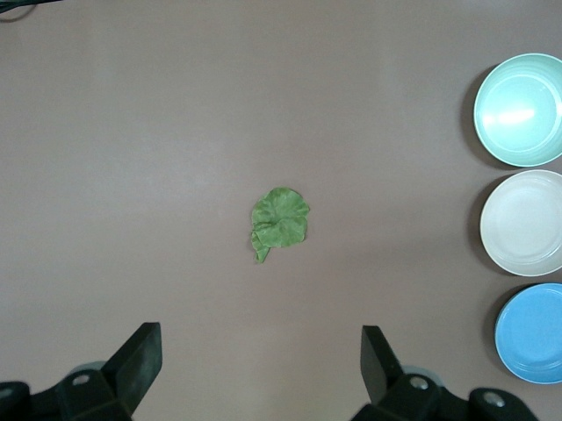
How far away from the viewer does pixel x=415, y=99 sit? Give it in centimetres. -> Roughly 62.3cm.
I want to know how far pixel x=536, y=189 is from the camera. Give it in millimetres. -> Roughly 626mm.
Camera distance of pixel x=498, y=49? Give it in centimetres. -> Roughly 61.3cm.
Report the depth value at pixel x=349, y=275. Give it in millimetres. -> Roughly 654mm.
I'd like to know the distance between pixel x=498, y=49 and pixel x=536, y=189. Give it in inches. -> Roughly 10.5in.
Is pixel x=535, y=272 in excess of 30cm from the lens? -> Yes.
